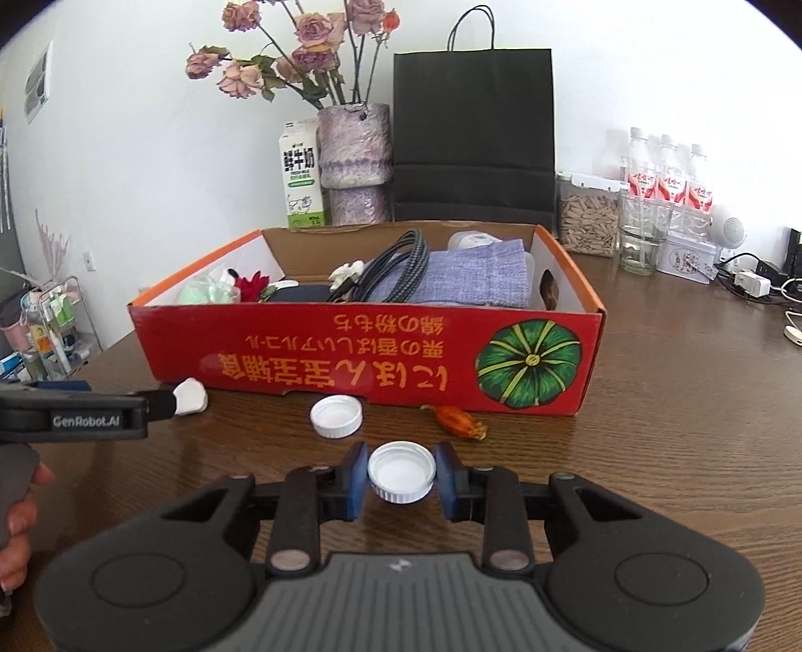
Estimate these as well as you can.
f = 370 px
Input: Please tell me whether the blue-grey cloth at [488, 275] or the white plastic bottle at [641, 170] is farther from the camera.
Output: The white plastic bottle
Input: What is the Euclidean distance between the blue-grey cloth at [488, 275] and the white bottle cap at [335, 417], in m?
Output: About 0.14 m
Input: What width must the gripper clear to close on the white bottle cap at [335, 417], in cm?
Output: About 3 cm
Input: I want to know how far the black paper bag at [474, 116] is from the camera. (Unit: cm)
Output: About 46 cm
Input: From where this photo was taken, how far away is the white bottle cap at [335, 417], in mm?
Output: About 213 mm
